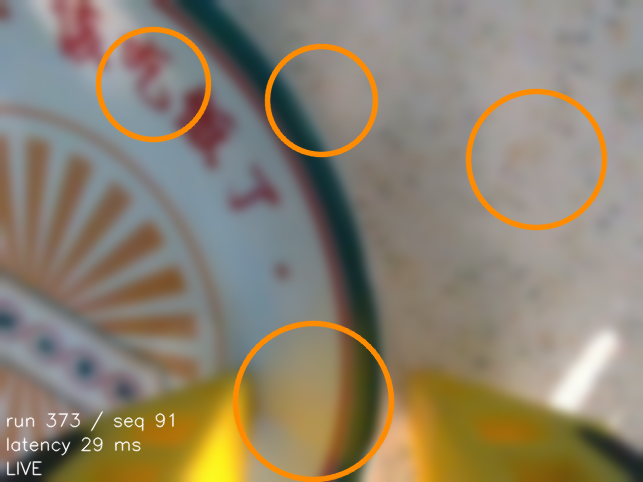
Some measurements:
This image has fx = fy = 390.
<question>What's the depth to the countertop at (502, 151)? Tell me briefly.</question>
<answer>Maybe 7.9 centimeters.</answer>
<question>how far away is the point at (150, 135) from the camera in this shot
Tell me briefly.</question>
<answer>About 9.2 centimeters from the camera.</answer>
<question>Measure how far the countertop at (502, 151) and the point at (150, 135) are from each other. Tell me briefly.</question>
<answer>approx 7.9 centimeters</answer>
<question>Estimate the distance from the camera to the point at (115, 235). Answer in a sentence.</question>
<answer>Its depth is about 10.1 centimeters.</answer>
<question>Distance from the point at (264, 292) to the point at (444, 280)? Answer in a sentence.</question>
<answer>It's about 4.2 centimeters.</answer>
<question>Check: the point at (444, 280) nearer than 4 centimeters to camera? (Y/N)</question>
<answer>N</answer>
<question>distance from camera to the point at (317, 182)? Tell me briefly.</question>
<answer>8.4 centimeters.</answer>
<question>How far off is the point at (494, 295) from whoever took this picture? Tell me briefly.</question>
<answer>Estimated at 8.5 centimeters.</answer>
